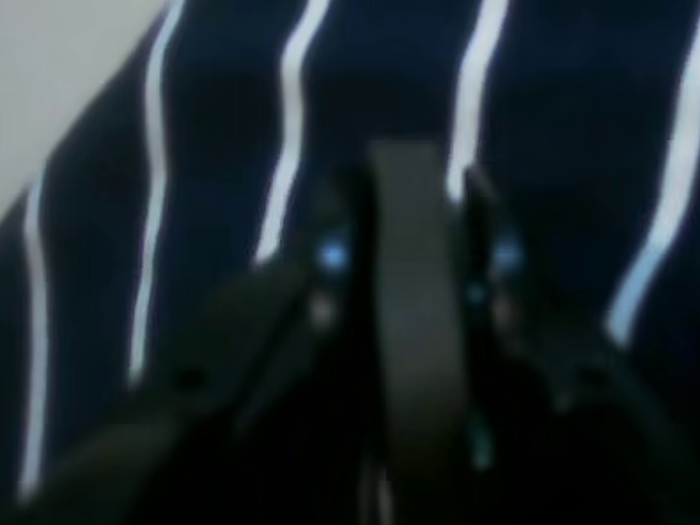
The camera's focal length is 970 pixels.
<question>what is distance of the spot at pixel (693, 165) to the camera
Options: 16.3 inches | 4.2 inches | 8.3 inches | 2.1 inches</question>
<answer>4.2 inches</answer>
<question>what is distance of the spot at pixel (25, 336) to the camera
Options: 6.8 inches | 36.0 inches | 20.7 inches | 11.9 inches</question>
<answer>6.8 inches</answer>
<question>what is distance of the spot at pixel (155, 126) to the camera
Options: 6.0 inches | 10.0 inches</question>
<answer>6.0 inches</answer>
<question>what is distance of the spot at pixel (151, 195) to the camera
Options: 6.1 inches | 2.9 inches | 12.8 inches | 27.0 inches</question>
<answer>6.1 inches</answer>
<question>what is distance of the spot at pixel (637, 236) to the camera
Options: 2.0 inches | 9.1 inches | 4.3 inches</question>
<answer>4.3 inches</answer>
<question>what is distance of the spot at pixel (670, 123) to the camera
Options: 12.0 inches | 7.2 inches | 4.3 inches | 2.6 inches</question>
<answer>4.3 inches</answer>
